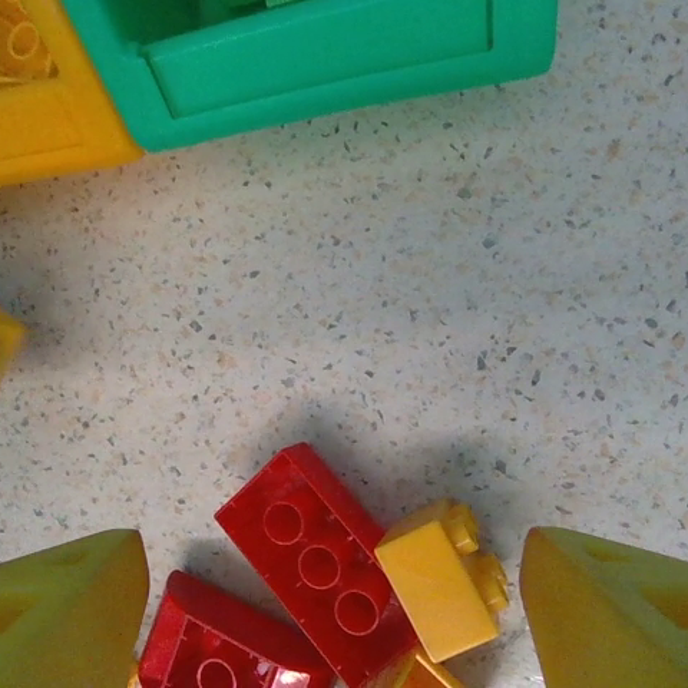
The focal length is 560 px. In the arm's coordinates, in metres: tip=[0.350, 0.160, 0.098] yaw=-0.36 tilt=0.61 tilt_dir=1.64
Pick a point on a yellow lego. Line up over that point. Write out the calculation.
Yellow lego: at (447, 584)
Spot straight below the gripper: (410, 483)
Error right in the image ≈ 0.014 m
Error up in the image ≈ -0.019 m
Image right, in the arm's axes = (cos(yaw), sin(yaw)) = (cos(-0.36), sin(-0.36)) = (0.936, -0.352)
Image up, in the arm's axes = (-sin(yaw), cos(yaw)) = (0.352, 0.936)
Move = error right × image right + error up × image up = 0.014 × (0.936, -0.352) + (-0.019) × (0.352, 0.936) = (0.006, -0.023) m
New position = tip + move = (0.350, 0.160) + (0.006, -0.023) = (0.356, 0.137) m
Length of the move = √(0.006² + (-0.023)²) = 0.024 m
Already lined up (within 0.02 m)? 0.024 ≥ 0.02, so no
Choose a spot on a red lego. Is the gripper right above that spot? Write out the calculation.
Red lego: at (301, 529)
Spot straight below the gripper: (410, 483)
Error right in the image ≈ -0.028 m
Error up in the image ≈ -0.011 m
Image right, in the arm's axes = (cos(yaw), sin(yaw)) = (cos(-0.36), sin(-0.36)) = (0.936, -0.352)
Image up, in the arm's axes = (-sin(yaw), cos(yaw)) = (0.352, 0.936)
Move = error right × image right + error up × image up = -0.028 × (0.936, -0.352) + (-0.011) × (0.352, 0.936) = (-0.030, 0.000) m
New position = tip + move = (0.350, 0.160) + (-0.030, 0.000) = (0.320, 0.160) m
Length of the move = √((-0.030)² + 0.000²) = 0.030 m
Lined up (within 0.02 m)? 0.030 ≥ 0.02, so no
